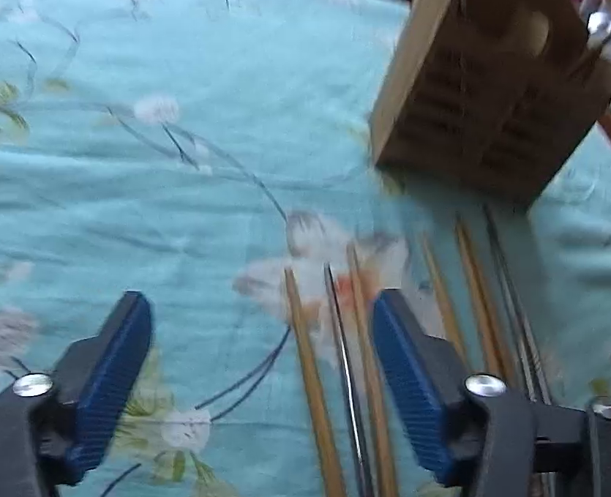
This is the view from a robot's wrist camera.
From the look of it, point (279, 359) is 201mm from the camera.
From the look of it, point (76, 230) is 202mm from the camera.
From the look of it, point (587, 192) is 390mm from the camera.
From the look of it, point (318, 178) is 281mm from the camera.
